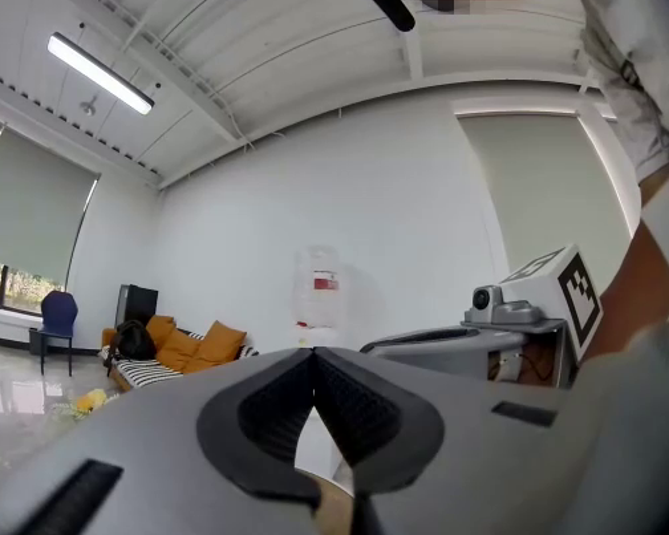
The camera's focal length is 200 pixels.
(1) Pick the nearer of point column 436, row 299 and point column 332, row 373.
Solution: point column 332, row 373
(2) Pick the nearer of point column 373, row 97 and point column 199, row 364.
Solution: point column 199, row 364
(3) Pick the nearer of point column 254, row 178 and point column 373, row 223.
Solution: point column 373, row 223
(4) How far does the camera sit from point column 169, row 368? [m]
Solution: 1.28 metres
